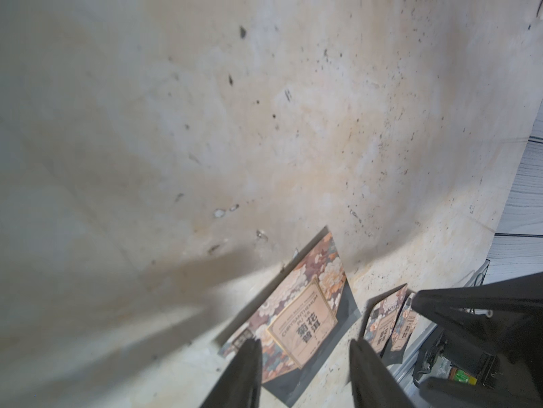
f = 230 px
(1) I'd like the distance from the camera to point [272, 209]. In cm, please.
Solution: 10.2 centimeters
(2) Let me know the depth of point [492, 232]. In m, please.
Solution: 0.457 meters
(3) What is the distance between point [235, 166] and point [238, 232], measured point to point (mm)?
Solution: 25 millimeters
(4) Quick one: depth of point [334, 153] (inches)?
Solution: 4.5 inches
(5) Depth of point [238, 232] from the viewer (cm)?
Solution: 9.6 centimeters
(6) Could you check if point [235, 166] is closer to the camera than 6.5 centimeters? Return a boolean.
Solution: false
